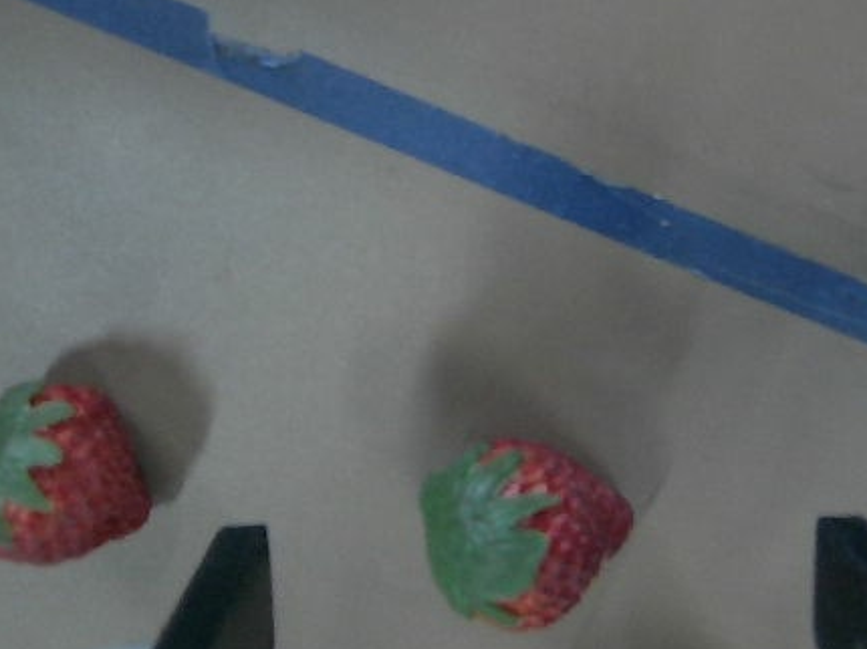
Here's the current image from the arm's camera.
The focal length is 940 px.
distance, fingertips to the red strawberry at [45, 484]: 8.4 centimetres.
